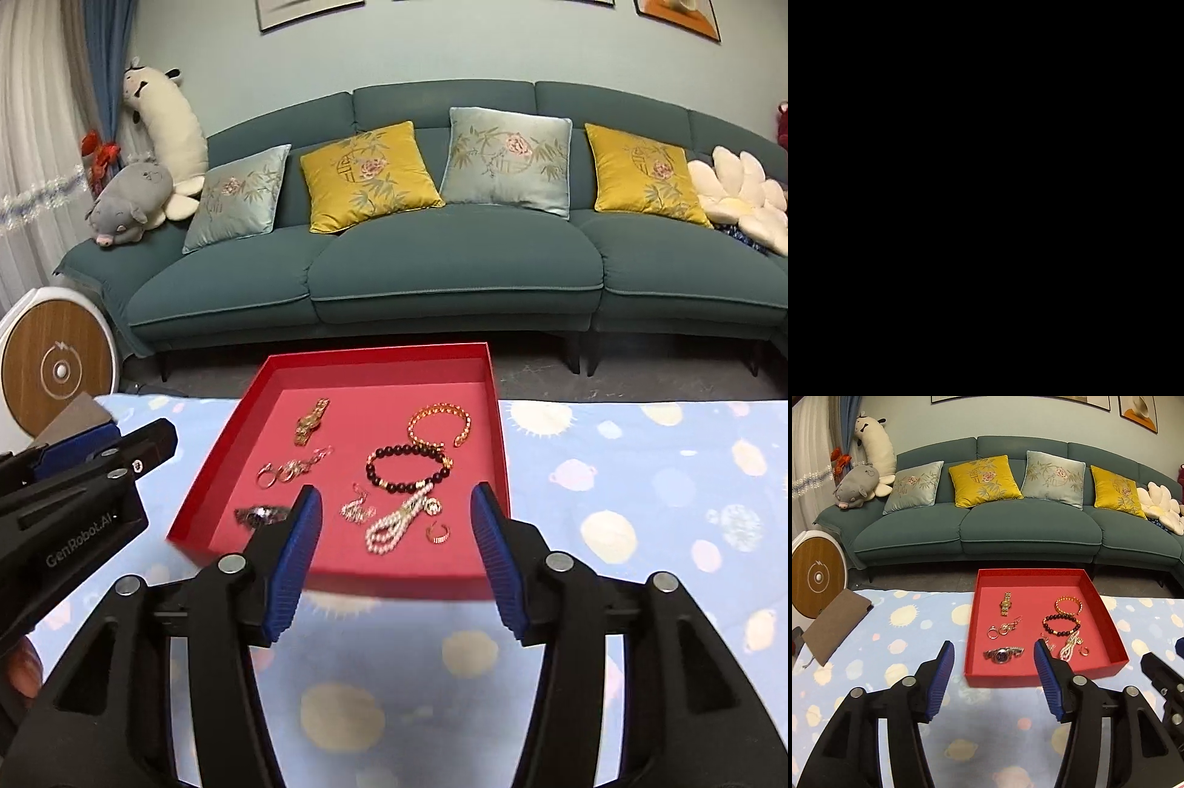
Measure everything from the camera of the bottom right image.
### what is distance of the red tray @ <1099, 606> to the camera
30.4 cm

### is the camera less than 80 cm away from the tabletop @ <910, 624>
yes

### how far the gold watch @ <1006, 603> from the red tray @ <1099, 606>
18.1 cm

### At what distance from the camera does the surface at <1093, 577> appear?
98.9 cm

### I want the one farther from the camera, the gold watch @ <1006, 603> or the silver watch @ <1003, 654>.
the gold watch

